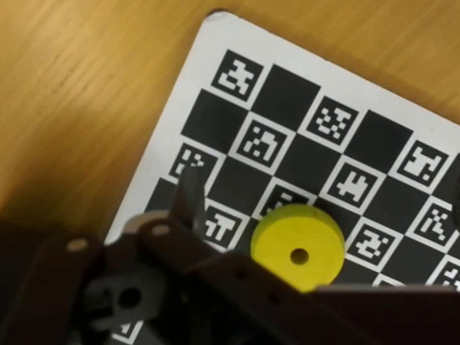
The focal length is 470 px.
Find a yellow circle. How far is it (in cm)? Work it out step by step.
Position in the image: (299, 245)
Edges: (263, 218), (339, 270)
Size in pixels = √((339 - 263)² + (270 - 218)²) = 92 px
Real size ≈ 3.7 cm
Depth = focal length · real size / size in pixels = 470 · 3.7 / 92 = 18.9 cm
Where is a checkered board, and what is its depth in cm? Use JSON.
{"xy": [299, 135], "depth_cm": 17.9}
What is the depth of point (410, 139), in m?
0.179
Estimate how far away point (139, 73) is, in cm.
18.2
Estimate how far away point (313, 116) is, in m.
0.177
